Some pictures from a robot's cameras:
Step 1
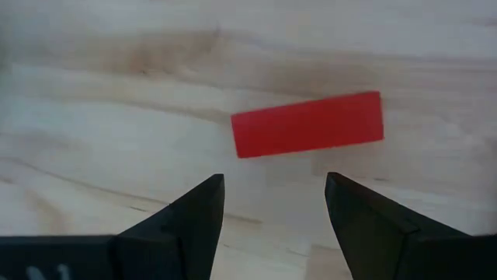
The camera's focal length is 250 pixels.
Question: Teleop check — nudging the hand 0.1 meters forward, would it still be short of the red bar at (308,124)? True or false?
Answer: false

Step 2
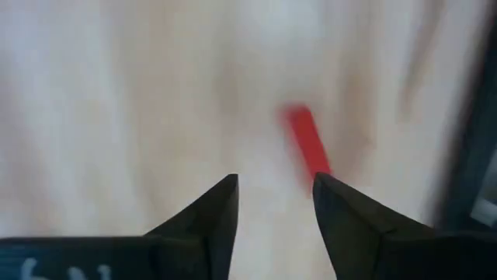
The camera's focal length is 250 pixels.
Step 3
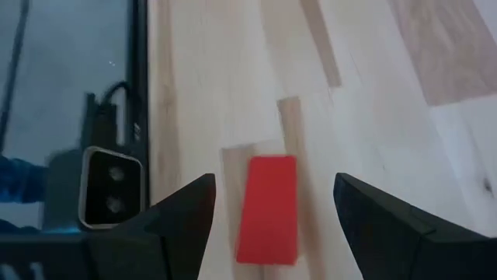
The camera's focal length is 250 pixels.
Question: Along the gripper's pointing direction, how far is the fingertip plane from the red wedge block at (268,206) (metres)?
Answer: The red wedge block at (268,206): 0.021 meters.

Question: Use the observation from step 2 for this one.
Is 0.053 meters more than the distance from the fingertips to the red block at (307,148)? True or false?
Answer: false

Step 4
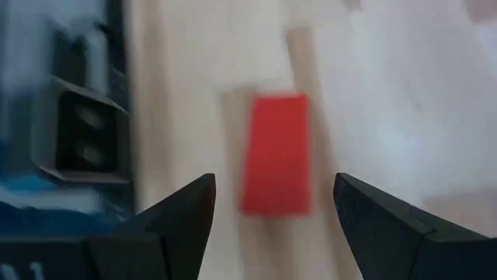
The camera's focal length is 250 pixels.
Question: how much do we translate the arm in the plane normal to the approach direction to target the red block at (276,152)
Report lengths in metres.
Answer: 0.002 meters to the right and 0.008 meters up, then it's aligned.

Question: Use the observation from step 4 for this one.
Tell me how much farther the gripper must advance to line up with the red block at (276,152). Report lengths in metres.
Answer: Looks like 0.017 meters.

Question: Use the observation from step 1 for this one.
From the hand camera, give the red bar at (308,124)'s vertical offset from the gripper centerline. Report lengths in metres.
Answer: 0.015 meters up relative to the gripper axis.

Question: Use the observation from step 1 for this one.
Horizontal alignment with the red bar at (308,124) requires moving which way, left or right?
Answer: Looks like right.

